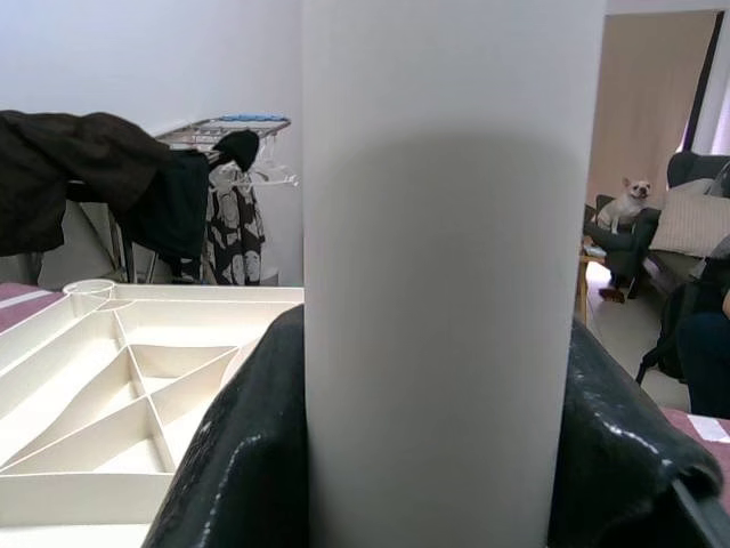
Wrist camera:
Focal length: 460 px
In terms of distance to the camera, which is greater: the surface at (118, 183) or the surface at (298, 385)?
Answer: My answer is the surface at (118, 183).
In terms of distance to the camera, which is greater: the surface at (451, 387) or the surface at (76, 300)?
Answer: My answer is the surface at (76, 300).
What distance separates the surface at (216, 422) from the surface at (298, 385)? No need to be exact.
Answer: Around 11mm, point to point.
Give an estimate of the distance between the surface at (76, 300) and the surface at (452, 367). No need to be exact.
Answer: Straight line: 443mm.
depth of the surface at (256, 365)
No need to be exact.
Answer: 65mm.
